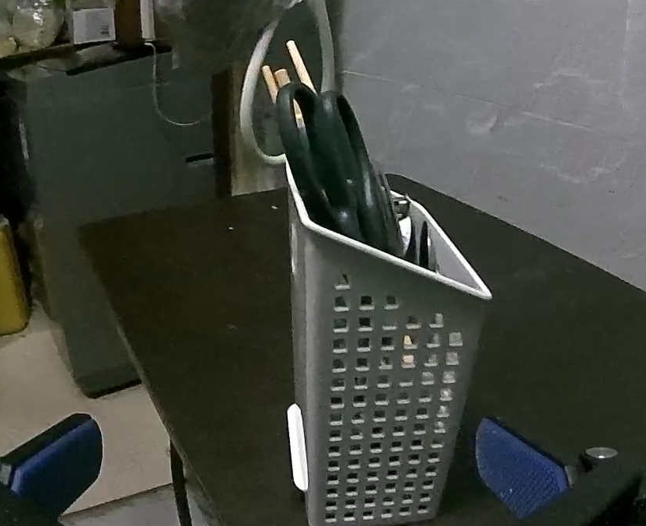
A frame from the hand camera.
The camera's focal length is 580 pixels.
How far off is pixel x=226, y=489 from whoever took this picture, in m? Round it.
Estimated at 0.32 m.

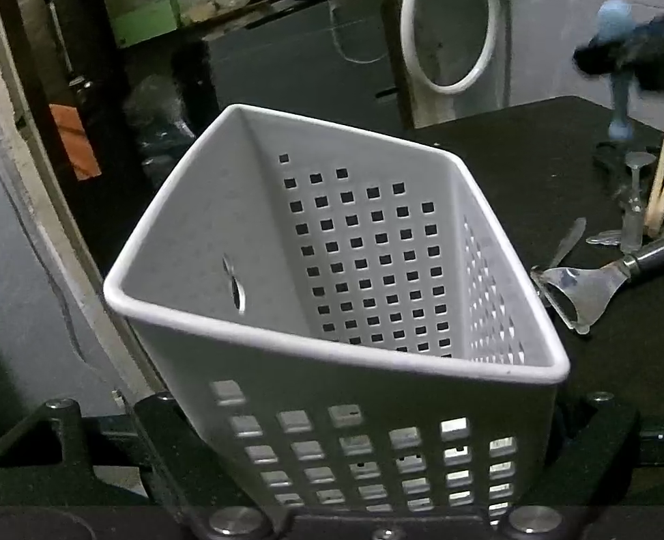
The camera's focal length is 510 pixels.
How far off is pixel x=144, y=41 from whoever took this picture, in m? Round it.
Estimated at 1.71 m.

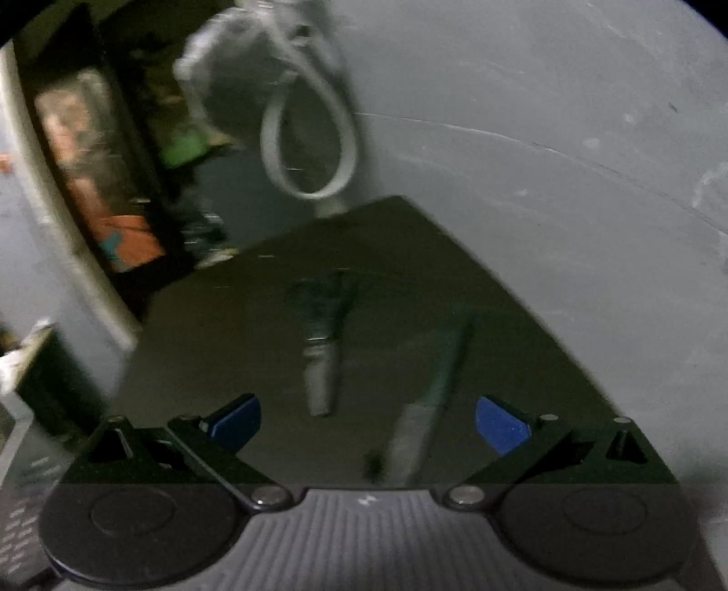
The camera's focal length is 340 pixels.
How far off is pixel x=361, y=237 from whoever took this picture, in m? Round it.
Estimated at 0.46 m.

